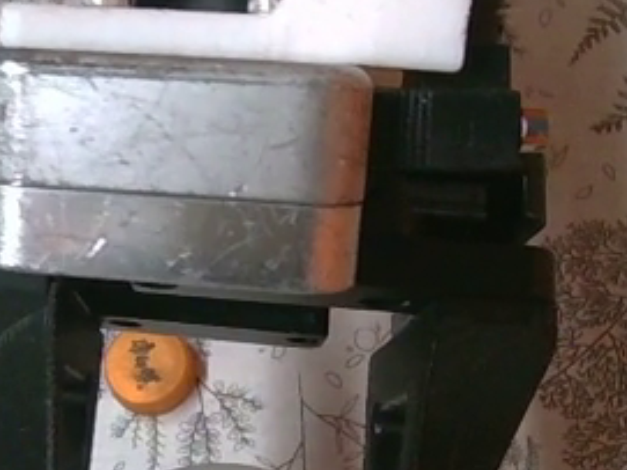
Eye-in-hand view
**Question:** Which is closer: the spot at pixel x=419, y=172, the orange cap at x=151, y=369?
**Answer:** The spot at pixel x=419, y=172, by the look of it.

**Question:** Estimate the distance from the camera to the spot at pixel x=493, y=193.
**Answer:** Its depth is about 161 mm.

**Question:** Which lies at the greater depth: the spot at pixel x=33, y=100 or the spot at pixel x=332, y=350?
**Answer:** That's the spot at pixel x=332, y=350.

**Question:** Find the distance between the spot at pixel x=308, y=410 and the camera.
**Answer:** Estimated at 301 mm.

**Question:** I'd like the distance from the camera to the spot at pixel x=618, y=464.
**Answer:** Roughly 295 mm from the viewpoint.

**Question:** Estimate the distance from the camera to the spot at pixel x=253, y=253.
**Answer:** The camera is 91 mm from the spot at pixel x=253, y=253.

